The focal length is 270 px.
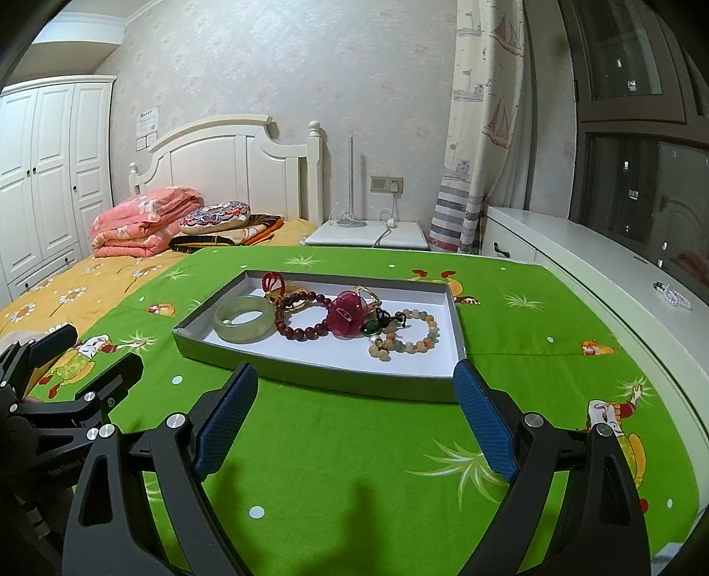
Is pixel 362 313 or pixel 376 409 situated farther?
pixel 362 313

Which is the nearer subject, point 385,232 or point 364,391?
point 364,391

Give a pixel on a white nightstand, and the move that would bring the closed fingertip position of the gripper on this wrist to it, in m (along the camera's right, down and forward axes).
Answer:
(368, 234), offset (0.053, -0.303, 1.093)

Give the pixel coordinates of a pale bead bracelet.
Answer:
[406,338]

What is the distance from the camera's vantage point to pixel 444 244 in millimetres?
1114

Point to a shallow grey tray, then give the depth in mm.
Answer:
(337, 382), 215 mm

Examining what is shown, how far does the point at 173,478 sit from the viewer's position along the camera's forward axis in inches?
1.78

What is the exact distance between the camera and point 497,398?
83mm

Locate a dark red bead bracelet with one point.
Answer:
[306,320]

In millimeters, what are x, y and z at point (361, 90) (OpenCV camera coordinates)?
(26, -1060, 1150)

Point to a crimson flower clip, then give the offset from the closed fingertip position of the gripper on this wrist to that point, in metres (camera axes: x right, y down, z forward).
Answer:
[347, 315], offset (-0.011, -0.013, 0.159)

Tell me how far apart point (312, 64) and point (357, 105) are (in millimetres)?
382

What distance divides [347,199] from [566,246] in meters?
1.180

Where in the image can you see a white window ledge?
(621, 275)

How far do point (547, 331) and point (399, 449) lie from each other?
9.94 inches

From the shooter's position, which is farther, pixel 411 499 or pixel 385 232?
pixel 385 232

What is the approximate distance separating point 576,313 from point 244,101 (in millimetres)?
1768

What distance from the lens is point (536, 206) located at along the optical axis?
862 mm

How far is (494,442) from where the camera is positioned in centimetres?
7.1

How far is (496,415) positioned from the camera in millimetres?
75

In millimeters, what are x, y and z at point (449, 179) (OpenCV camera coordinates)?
(400, -489, 1059)

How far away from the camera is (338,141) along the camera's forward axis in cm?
129.0

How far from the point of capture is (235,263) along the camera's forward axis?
1.606 ft
